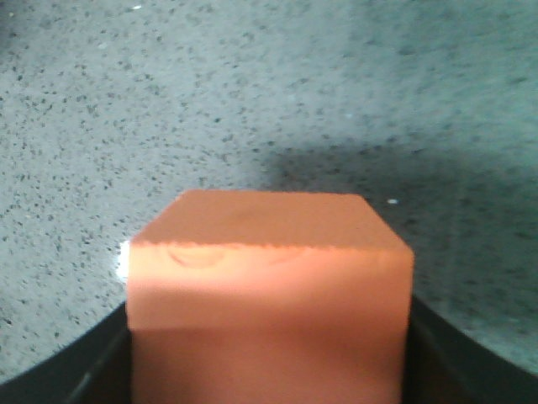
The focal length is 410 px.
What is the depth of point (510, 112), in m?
0.170
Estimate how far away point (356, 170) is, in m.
0.180
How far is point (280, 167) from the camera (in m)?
0.185
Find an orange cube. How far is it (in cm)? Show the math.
Location: (267, 298)
Opposite edges: (128, 297), (410, 297)
Apparent size = 410 - 128 = 282 px
Real size ≈ 6.0 cm
Distance from the camera = focal length * real size / apparent size = 410 * 6.0 / 282 = 8.7 cm
